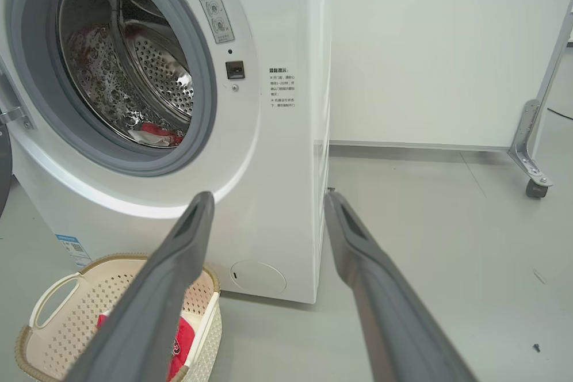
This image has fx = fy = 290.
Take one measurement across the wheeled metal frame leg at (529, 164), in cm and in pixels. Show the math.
Real size ≈ 23.3 cm
Edge pixels: (523, 112), (534, 197)
Apparent size = √((534 − 523)² + (197 − 112)²) = 86 px
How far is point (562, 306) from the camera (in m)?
0.49
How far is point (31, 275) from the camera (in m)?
0.69
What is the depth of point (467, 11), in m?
0.65
